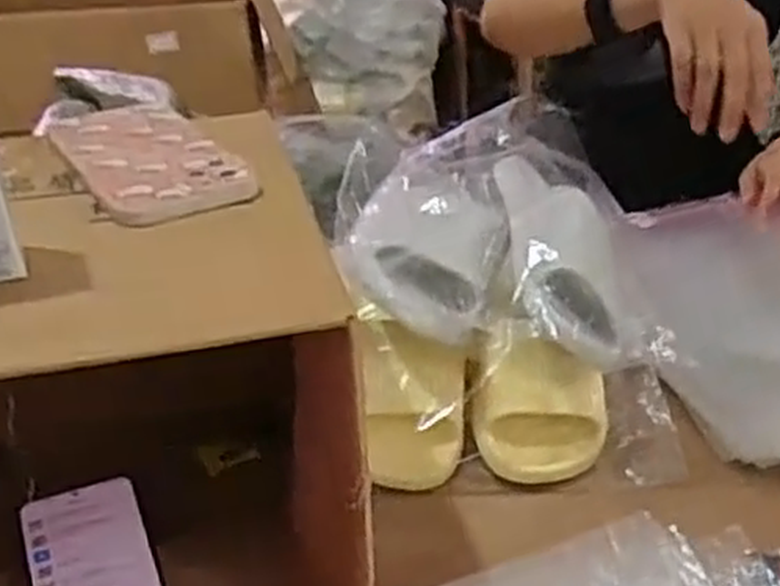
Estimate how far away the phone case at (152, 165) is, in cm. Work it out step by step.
Edge pixels: (46, 134), (259, 193)
True span ≈ 13.4 cm
Apparent span = √((259 - 46)² + (193 - 134)²) = 221 px
Focal length ≈ 980 px
Depth = focal length · true span / apparent span = 980 · 13.4 / 221 = 59.4 cm
